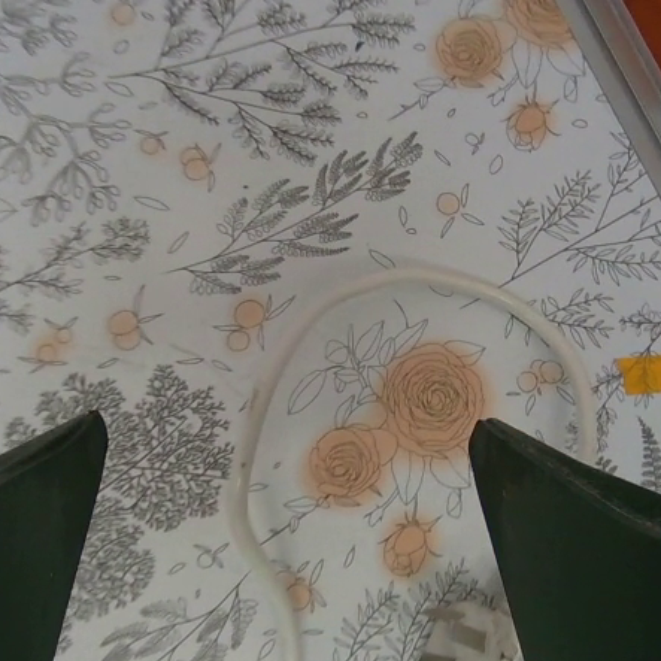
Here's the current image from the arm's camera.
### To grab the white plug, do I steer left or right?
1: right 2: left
1

